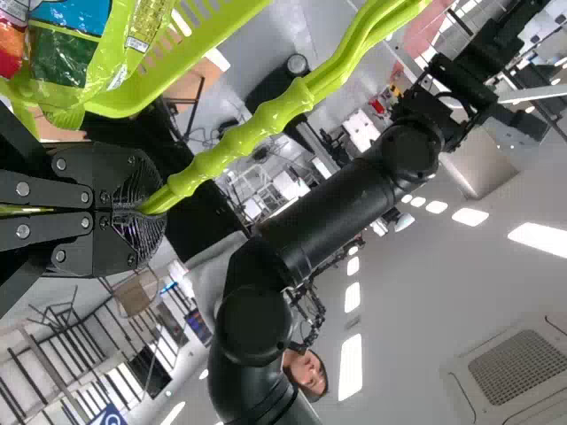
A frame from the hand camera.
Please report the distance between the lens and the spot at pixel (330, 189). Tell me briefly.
403 mm from the camera.
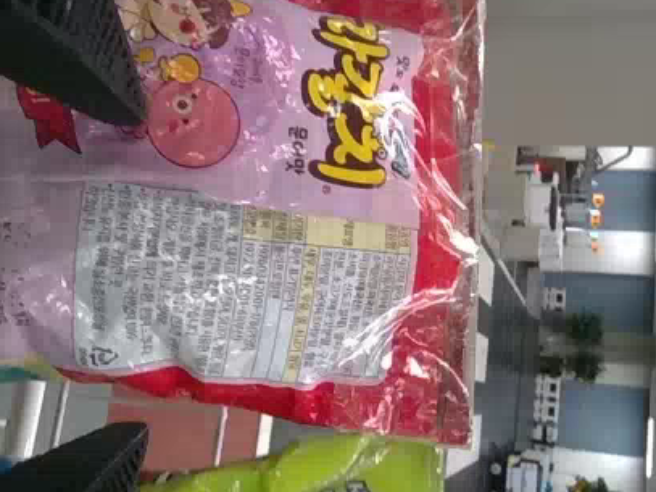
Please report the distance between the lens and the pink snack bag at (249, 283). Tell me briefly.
192 mm from the camera.
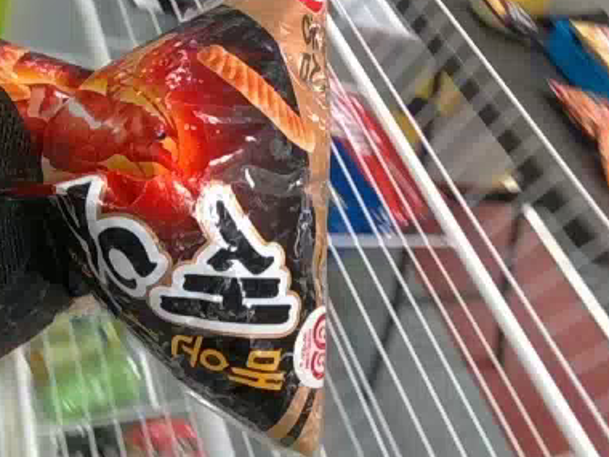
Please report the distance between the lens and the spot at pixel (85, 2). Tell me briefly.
418 mm from the camera.
